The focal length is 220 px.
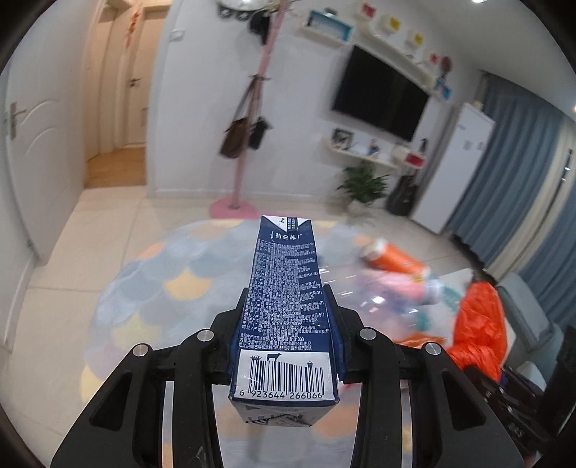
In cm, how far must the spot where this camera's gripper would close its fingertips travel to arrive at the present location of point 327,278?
10.0

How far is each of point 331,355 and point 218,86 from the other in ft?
5.271

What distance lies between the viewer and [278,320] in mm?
89

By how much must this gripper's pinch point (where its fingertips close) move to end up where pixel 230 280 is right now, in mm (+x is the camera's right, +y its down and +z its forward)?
(-76, 21, 149)

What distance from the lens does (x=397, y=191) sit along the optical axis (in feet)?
7.780

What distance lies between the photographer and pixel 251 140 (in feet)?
4.262

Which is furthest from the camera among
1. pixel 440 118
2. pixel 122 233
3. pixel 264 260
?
pixel 440 118

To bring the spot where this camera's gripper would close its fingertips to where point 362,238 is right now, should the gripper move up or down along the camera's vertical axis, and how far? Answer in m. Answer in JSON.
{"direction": "up", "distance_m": 0.035}

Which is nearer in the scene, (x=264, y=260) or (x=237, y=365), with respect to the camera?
(x=237, y=365)

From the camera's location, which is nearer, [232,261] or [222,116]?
[232,261]

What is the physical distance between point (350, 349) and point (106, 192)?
2162 mm

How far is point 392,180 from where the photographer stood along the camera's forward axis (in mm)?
2290

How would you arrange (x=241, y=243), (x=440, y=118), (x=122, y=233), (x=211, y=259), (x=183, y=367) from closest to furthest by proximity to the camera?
1. (x=183, y=367)
2. (x=211, y=259)
3. (x=241, y=243)
4. (x=122, y=233)
5. (x=440, y=118)

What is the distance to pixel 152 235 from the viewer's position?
1236mm

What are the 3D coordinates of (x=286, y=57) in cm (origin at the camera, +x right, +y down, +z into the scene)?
(-1.4, -127.0, 117.1)

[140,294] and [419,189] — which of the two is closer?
[140,294]

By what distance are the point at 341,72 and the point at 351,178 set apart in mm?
954

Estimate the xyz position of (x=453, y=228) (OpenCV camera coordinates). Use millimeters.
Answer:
(2224, -132, 2384)

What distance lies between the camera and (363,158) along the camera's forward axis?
1.830m

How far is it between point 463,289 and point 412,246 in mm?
1115

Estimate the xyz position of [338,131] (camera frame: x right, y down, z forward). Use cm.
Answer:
(42.9, -90.6, 169.7)

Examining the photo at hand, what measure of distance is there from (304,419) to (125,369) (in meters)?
0.076

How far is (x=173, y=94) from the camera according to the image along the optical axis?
110.4cm

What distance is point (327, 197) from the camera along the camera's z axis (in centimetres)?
212.3

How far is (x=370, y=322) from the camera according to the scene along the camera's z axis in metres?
0.216

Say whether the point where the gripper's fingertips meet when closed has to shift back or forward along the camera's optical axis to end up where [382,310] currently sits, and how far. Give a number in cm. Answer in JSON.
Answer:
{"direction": "forward", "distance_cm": 8.3}

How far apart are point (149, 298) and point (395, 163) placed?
2.511 metres
